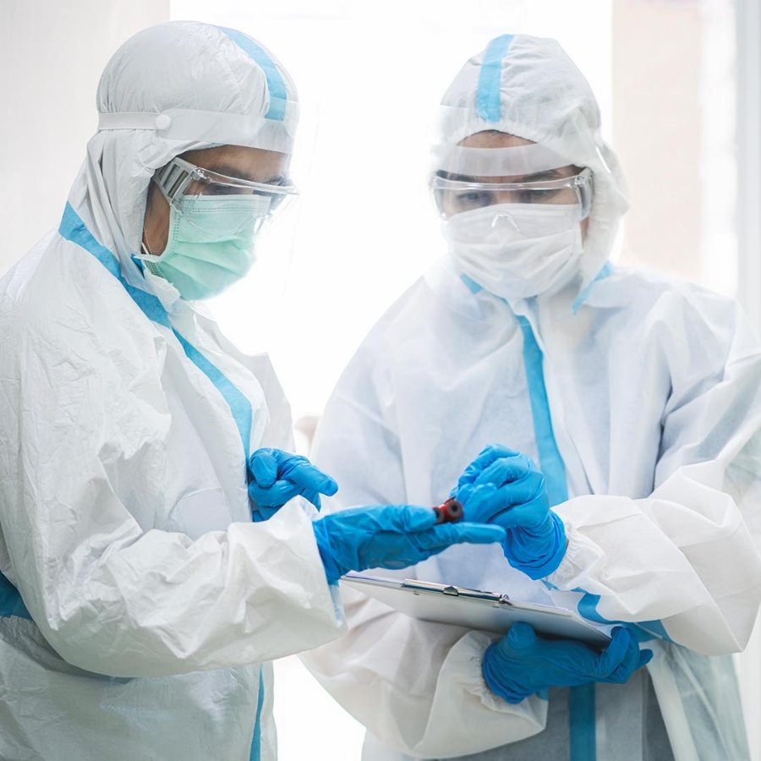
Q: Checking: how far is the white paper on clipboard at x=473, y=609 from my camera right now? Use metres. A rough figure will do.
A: Around 1.42 m.
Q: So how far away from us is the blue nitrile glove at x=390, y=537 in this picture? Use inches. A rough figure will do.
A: I'd estimate 49 in.
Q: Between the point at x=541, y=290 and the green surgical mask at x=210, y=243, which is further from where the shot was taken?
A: The point at x=541, y=290 lies farther out.
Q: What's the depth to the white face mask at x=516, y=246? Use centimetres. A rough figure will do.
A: Its depth is about 156 cm.
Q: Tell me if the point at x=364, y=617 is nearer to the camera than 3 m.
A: yes
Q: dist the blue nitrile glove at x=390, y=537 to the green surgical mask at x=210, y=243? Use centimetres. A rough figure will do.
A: approx 36 cm
